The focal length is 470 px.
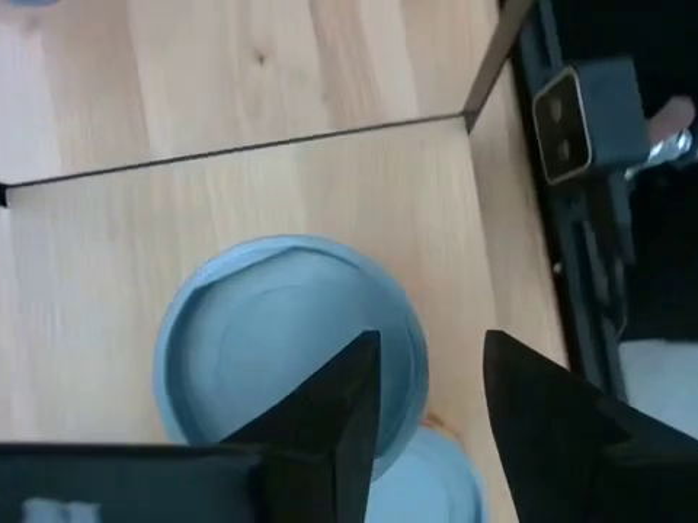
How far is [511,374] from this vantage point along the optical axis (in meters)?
0.08

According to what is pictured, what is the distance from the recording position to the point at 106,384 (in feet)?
0.66

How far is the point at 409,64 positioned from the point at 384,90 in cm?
1.9

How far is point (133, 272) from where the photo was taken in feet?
0.67

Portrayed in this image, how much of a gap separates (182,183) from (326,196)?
0.06 metres

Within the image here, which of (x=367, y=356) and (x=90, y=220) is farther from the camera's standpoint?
(x=90, y=220)

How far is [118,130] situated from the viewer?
253mm

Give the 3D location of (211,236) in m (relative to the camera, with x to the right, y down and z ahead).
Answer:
(-0.056, -0.010, 0.200)

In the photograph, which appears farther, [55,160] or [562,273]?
[55,160]

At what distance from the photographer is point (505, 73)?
242mm

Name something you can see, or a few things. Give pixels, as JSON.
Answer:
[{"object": "pale blue-topped can", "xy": [266, 349]}]

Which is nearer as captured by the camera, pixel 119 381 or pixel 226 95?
pixel 119 381

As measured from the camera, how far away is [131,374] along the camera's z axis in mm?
201

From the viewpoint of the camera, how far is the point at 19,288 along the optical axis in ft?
0.68

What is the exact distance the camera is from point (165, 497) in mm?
37

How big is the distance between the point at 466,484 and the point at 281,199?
12.9 cm

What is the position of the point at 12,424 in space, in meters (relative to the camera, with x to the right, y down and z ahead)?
(-0.171, 0.084, 0.251)

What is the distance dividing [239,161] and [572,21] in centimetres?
18.3
